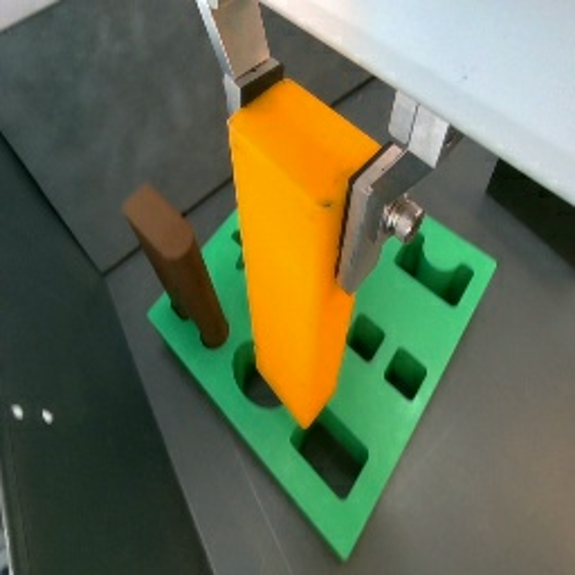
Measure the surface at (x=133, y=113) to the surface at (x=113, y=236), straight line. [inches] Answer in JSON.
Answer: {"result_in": 4.4}
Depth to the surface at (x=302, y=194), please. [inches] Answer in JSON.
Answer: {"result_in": 4.4}
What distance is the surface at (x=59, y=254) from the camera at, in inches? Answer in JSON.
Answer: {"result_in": 14.1}
